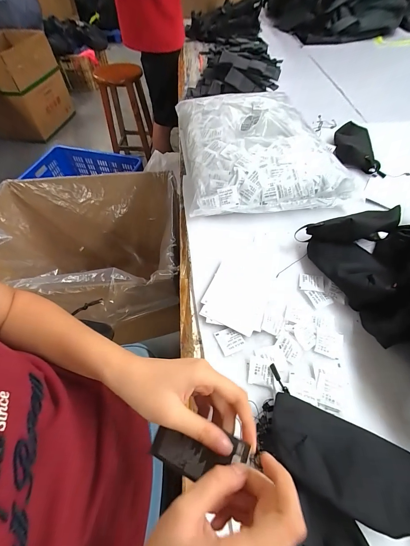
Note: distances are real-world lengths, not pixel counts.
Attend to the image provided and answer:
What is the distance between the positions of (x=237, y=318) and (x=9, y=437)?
31.8 cm

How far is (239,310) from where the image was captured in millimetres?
441

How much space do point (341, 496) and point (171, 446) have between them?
18.7 centimetres

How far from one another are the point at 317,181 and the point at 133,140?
6.063ft

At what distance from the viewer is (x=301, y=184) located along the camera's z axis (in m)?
0.565

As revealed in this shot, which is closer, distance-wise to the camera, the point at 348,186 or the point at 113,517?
the point at 113,517

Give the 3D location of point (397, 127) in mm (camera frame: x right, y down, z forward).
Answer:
(800, -603, 1075)

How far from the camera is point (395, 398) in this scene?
0.383 metres

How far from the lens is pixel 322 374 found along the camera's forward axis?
38.6 centimetres

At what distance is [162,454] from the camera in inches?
9.65

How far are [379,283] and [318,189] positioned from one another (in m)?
0.257

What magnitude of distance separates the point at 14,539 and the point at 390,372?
1.566 ft

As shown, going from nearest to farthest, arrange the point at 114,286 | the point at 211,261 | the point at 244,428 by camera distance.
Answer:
the point at 244,428
the point at 211,261
the point at 114,286

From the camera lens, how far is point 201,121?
0.659 meters

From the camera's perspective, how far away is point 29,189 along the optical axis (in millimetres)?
950

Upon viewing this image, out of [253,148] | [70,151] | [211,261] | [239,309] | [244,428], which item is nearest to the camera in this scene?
[244,428]

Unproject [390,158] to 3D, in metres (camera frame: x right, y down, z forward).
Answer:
(0.841, -0.517, 1.172)

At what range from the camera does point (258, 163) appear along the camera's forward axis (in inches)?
22.22

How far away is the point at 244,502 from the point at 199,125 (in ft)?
2.348

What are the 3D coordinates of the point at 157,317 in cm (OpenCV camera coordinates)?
(-13.6, 12.7, 74.4)

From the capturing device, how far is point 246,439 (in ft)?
0.742

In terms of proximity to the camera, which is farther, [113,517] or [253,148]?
[253,148]

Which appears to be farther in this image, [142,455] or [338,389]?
[338,389]
